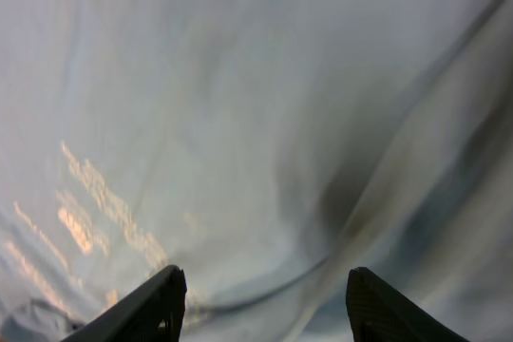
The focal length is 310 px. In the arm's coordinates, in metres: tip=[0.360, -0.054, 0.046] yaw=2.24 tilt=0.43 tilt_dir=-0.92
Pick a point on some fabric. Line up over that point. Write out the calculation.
Fabric: at (269, 143)
Spot straight below the gripper: (316, 201)
Offset right in the picture ≈ -0.024 m
Offset up in the picture ≈ 0.024 m
Picture right, in the arm's axes = (cos(yaw), sin(yaw)) = (cos(2.24), sin(2.24)) = (-0.620, 0.784)
Picture up, in the arm's axes = (-sin(yaw), cos(yaw)) = (-0.784, -0.620)
Move = offset right × picture right + offset up × picture up = -0.024 × (-0.620, 0.784) + 0.024 × (-0.784, -0.620) = (-0.004, -0.034) m
Goal = tip + move = (0.360, -0.054) + (-0.004, -0.034) = (0.356, -0.088) m
Length of the move = √((-0.004)² + (-0.034)²) = 0.034 m
Lined up before the move (within 0.02 m)? 0.034 ≥ 0.02, so no
